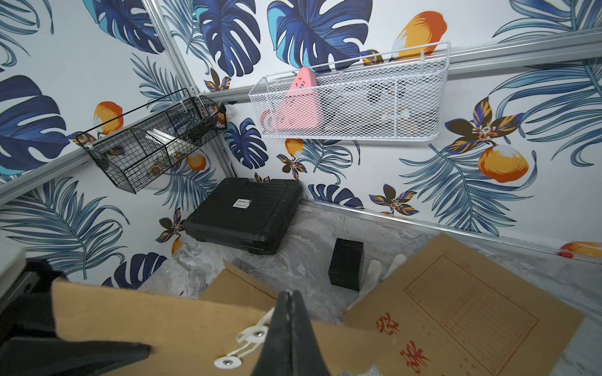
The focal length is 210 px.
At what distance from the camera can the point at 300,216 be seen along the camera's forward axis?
0.739 m

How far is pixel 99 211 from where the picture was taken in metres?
0.611

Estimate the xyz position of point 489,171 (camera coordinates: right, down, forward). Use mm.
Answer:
(436, -25, 462)

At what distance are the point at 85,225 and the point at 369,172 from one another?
0.823 metres

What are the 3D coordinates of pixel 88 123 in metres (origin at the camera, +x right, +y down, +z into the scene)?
(-0.547, -0.152, 0.566)

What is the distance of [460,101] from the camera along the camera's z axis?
0.418 metres

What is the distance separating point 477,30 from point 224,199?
773 mm

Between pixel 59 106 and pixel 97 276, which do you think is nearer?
pixel 59 106

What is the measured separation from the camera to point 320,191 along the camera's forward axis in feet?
2.555

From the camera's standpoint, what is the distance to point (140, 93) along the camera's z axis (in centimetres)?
65.8

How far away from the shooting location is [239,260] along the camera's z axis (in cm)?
65.5

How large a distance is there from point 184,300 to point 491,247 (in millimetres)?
667

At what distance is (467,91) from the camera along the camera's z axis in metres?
0.404

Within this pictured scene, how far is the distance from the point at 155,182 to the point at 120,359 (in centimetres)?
68.4

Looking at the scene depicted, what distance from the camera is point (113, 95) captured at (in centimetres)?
60.3

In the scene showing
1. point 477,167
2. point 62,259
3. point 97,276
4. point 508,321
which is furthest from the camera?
point 97,276

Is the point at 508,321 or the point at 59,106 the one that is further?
the point at 59,106

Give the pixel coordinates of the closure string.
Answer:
[253,338]
